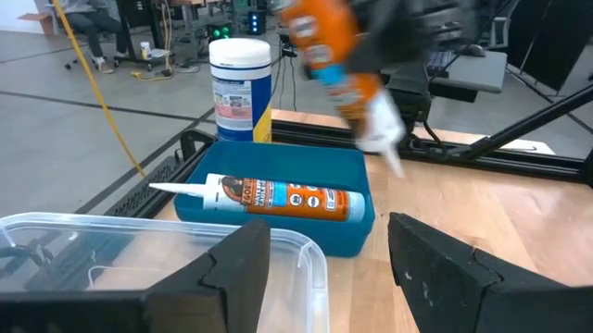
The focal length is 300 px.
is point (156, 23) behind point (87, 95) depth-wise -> Yes
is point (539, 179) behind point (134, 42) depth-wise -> No
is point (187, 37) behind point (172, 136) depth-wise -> Yes
